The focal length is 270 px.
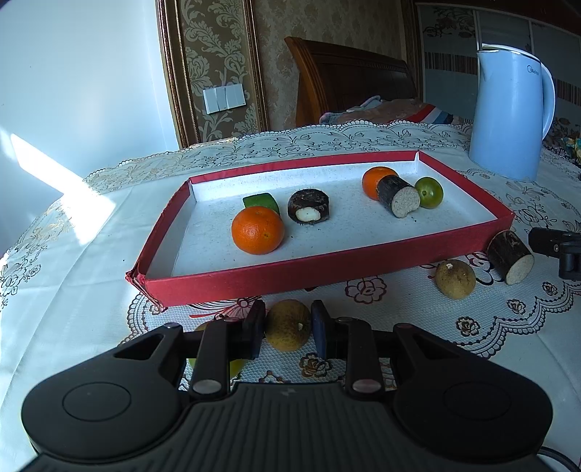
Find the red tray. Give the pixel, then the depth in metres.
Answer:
[326,271], 0.186 metres

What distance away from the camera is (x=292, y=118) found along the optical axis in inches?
49.38

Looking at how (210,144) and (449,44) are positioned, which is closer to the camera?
(210,144)

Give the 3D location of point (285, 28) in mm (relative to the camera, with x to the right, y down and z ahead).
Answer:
(-6, -1037, 1022)

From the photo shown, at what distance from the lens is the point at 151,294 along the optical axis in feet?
0.572

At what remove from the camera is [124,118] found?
695 mm

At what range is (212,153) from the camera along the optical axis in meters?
0.551

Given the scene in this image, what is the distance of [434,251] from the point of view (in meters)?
0.193

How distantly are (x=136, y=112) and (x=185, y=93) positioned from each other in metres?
0.174

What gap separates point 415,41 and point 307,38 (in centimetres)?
220.3

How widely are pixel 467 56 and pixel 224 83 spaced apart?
3466 mm

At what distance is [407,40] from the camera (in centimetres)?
208.4

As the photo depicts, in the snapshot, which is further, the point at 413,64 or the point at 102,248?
the point at 413,64

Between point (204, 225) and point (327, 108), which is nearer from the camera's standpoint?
point (204, 225)

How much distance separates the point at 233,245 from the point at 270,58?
1137mm

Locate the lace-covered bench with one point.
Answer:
(405,296)

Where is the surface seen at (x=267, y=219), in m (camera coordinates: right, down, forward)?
(-0.017, -0.019, 0.224)

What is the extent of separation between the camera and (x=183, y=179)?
1.380 ft

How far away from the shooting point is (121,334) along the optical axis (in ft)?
0.559
